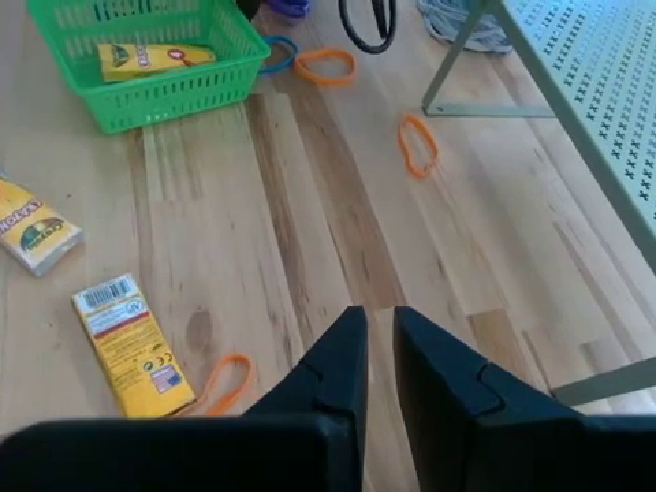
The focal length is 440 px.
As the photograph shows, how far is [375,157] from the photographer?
415mm

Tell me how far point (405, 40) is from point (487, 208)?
24.2 cm

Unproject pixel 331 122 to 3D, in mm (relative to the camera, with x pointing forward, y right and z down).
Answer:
(424, 4, -119)

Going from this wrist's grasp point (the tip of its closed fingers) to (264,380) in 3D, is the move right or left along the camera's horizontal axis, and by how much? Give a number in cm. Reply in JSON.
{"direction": "left", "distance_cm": 5.6}

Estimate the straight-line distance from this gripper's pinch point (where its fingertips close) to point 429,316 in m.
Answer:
0.24

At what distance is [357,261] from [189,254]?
0.13m

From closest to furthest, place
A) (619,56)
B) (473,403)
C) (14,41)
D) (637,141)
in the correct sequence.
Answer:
1. (473,403)
2. (637,141)
3. (619,56)
4. (14,41)

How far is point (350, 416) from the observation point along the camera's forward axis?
0.190 feet

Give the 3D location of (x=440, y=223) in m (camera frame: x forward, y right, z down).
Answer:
(0.391, 0.101, -0.020)

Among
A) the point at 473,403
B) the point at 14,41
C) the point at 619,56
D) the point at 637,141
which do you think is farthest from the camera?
the point at 14,41

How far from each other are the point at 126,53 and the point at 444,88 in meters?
0.32

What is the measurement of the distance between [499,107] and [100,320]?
448 mm

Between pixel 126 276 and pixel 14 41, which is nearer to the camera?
pixel 126 276

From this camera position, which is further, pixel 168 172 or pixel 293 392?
pixel 168 172

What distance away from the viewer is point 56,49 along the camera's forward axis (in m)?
0.34

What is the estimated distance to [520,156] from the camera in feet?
1.51

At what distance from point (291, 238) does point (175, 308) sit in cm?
10.1

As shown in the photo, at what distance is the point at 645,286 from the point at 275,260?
349 millimetres

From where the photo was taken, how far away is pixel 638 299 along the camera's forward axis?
395 mm

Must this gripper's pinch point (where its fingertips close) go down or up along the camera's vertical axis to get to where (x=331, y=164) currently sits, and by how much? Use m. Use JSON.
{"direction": "up", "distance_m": 0.091}

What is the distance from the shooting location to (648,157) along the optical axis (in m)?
0.28

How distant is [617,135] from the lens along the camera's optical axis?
0.28 m

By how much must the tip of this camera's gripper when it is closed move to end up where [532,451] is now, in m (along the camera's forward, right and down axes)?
(-0.065, 0.006, 0.003)

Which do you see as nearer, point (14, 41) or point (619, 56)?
point (619, 56)

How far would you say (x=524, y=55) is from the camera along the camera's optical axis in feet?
1.04

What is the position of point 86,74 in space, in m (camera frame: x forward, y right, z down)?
(0.386, -0.208, -0.148)

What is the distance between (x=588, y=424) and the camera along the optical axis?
0.04 metres
